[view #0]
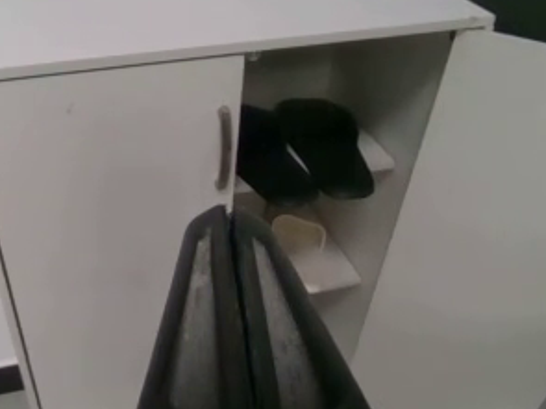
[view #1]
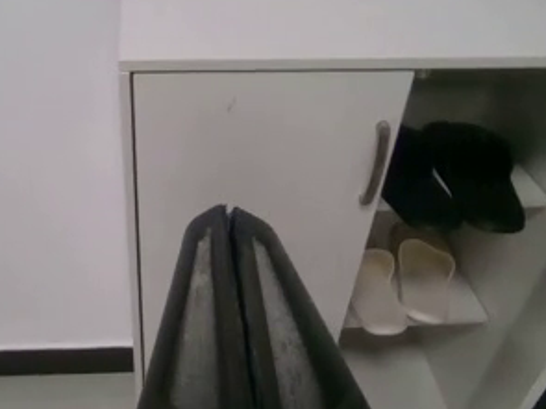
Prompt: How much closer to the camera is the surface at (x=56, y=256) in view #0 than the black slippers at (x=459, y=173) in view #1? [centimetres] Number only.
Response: 24.6

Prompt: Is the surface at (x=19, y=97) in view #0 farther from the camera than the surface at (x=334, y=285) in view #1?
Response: no

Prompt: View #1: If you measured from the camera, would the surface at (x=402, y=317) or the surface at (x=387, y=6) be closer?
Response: surface at (x=387, y=6)

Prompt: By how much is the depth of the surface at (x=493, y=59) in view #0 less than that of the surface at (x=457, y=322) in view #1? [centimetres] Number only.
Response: 29.5

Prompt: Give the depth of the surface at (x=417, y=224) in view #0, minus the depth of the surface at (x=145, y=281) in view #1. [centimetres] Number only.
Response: 17.3

